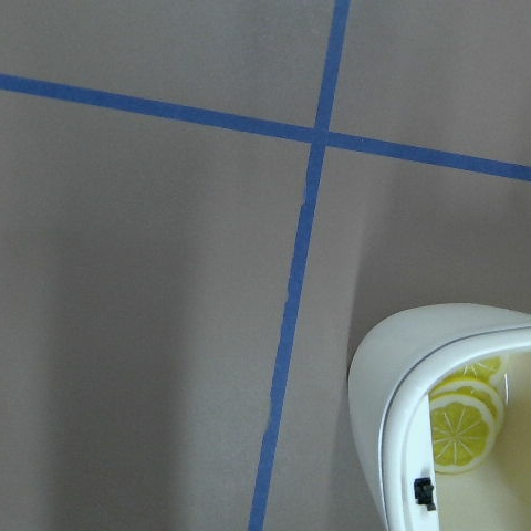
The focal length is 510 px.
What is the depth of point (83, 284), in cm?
34.1
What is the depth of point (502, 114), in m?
0.35
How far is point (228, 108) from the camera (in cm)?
34.1
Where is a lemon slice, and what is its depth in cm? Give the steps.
Position in the image: (462, 420)
Endpoints: (460, 393), (466, 470)
Apparent span = √((466 - 460)² + (470 - 393)²) = 77 px
Physical span ≈ 5.4 cm
Depth = focal length · physical span / apparent span = 510 · 5.4 / 77 = 35.8 cm
